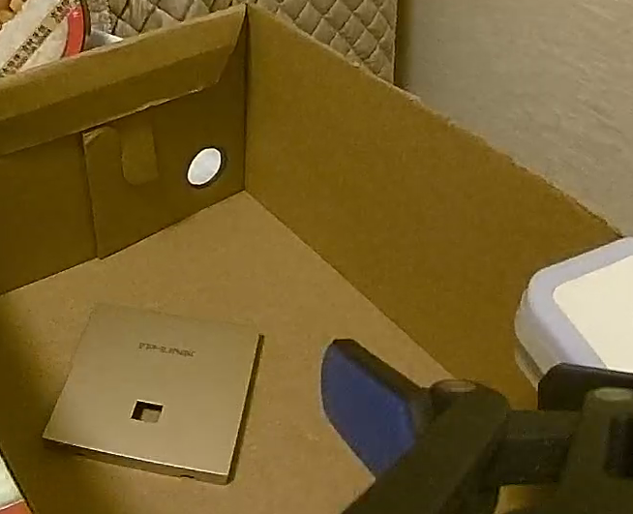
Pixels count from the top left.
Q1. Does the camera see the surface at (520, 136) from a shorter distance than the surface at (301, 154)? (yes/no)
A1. no

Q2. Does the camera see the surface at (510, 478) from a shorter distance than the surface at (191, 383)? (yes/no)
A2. yes

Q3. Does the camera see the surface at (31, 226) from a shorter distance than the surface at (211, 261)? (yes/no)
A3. yes

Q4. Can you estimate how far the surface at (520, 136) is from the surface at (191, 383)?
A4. 658 mm

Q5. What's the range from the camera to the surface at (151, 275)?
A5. 397 mm

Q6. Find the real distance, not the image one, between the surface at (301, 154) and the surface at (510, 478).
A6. 311 mm

